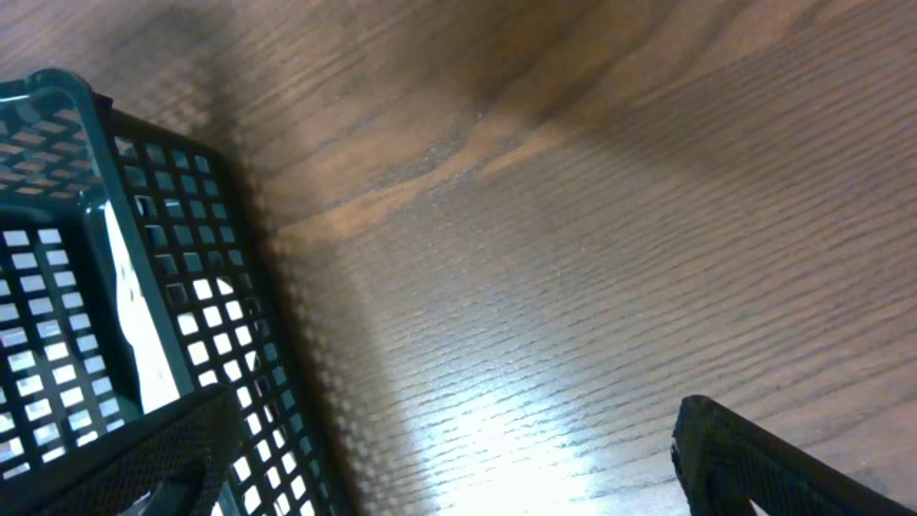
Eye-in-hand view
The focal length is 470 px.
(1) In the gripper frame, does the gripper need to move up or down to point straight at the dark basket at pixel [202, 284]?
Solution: down
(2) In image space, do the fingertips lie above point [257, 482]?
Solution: yes
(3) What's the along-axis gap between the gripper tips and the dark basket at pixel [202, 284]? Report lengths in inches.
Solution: 4.2 inches
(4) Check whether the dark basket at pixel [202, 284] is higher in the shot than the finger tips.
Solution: yes
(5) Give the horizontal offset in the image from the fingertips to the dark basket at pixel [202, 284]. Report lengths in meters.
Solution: 0.111 meters left
